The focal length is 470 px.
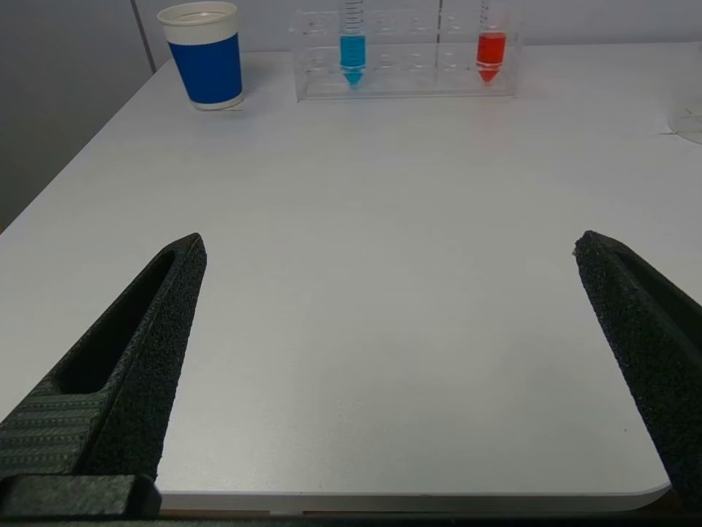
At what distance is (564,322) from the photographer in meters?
0.275

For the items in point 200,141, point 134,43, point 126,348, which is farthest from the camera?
point 134,43

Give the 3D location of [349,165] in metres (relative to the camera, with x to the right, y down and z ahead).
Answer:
(-0.001, -0.087, 0.418)

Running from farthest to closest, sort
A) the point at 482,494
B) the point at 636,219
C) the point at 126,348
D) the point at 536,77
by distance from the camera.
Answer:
the point at 536,77 > the point at 636,219 > the point at 482,494 > the point at 126,348

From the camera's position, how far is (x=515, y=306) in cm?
28.6

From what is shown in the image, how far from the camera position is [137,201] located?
39.2cm

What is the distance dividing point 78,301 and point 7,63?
2.112 ft

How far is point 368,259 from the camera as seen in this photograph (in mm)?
325

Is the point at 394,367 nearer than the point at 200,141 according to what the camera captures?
Yes

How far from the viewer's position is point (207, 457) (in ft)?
0.743

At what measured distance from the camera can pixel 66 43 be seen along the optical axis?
0.701 metres

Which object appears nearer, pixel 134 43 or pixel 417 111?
pixel 417 111

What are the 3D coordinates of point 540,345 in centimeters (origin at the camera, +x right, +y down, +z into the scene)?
(10.7, 4.6, 26.3)

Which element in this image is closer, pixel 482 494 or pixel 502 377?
pixel 482 494

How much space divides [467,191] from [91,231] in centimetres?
29.7

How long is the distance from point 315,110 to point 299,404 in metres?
0.356

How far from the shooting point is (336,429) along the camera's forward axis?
233 millimetres

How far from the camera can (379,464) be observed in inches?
8.62

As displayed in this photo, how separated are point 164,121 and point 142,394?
1.591 ft

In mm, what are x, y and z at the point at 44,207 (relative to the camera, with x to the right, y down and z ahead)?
(-255, -47, 393)

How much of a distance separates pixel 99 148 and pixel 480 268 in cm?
38.5

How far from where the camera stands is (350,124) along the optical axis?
18.79 inches

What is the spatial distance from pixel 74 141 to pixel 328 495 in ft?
2.729
